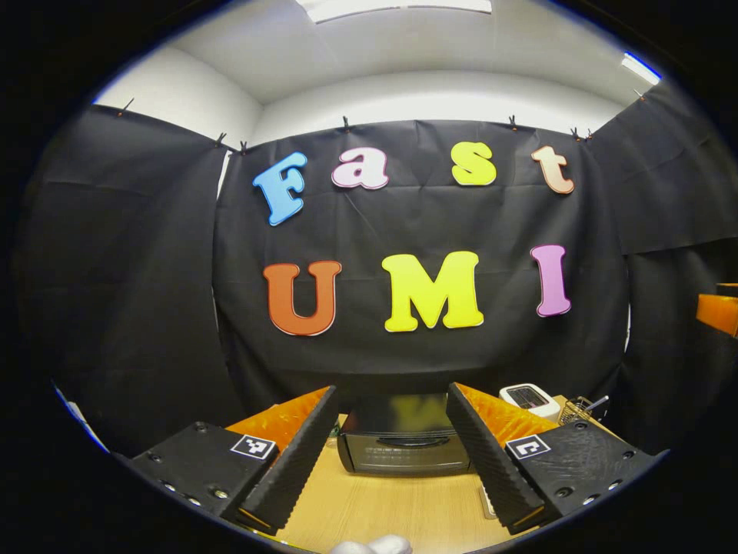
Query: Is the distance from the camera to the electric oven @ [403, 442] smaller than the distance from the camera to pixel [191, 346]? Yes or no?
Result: yes
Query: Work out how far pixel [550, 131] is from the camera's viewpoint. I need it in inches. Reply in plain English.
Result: The distance between the lens and pixel [550, 131] is 28 inches.
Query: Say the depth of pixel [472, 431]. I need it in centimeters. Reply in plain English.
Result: Seen from the camera, pixel [472, 431] lies at a depth of 8 centimeters.
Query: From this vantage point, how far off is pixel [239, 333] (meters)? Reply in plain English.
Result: Seen from the camera, pixel [239, 333] lies at a depth of 0.84 meters.
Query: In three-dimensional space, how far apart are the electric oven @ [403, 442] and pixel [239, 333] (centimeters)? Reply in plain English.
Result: As the crow flies, the electric oven @ [403, 442] to pixel [239, 333] is 76 centimeters.
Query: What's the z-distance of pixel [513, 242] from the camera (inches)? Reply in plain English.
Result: Looking through the camera, pixel [513, 242] is about 30 inches away.
